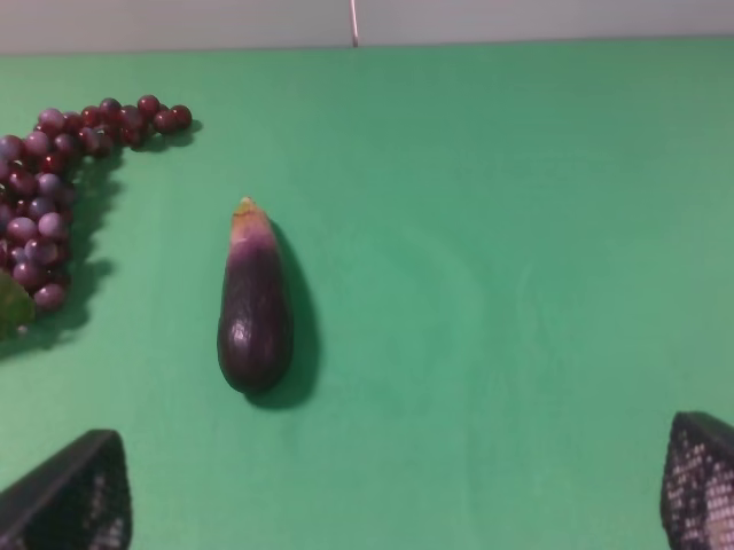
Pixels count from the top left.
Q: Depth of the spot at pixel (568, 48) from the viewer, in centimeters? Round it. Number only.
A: 66
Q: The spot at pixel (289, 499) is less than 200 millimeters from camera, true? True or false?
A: False
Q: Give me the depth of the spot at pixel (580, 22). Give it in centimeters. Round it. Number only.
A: 65
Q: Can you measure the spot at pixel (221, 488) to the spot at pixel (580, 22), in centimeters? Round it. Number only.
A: 52
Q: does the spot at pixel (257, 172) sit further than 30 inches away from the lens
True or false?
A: False
